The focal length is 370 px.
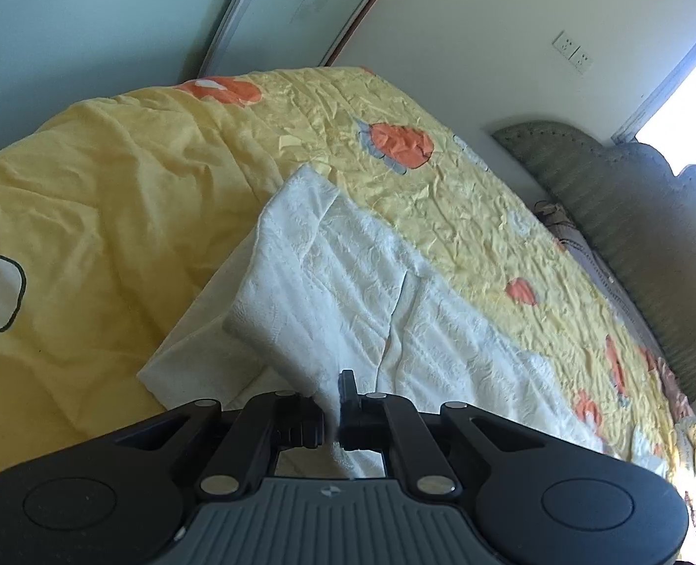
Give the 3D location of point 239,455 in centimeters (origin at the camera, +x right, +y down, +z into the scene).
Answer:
(-2.2, 3.6, 6.9)

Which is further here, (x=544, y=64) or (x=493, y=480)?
(x=544, y=64)

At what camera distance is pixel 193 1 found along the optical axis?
0.577 m

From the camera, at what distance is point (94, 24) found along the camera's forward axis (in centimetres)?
41.6

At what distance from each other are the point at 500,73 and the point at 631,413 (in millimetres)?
1296

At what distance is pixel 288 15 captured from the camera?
0.876 m

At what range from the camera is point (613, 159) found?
1.176m

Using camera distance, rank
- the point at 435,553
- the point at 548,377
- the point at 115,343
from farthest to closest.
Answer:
1. the point at 548,377
2. the point at 115,343
3. the point at 435,553

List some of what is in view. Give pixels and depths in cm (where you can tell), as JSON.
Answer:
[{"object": "green padded headboard", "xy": [640, 238], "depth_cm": 127.6}, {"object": "white textured pants", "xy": [358, 287]}, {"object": "yellow quilt", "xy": [102, 169], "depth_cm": 17.9}]

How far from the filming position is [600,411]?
424 mm

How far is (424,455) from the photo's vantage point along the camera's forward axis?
0.070 metres

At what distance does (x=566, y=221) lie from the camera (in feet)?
4.034

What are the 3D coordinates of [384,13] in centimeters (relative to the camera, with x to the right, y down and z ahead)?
(17.0, -112.5, 123.3)

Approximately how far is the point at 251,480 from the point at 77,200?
18.4 cm

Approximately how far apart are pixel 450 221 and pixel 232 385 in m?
0.356

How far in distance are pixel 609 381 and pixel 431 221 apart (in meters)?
0.447

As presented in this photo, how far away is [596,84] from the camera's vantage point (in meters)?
1.082

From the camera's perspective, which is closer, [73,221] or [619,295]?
[73,221]
